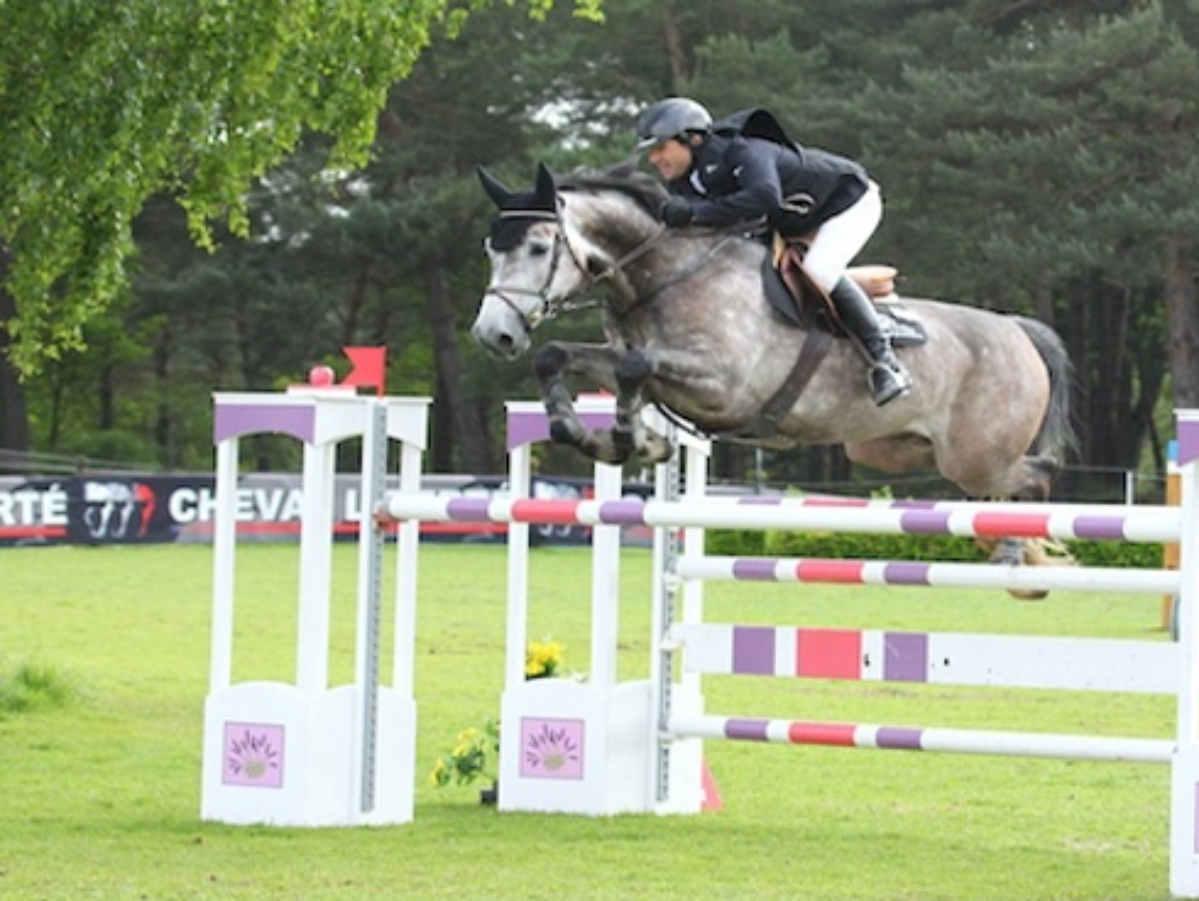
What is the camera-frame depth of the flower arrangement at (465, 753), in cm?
1868.7
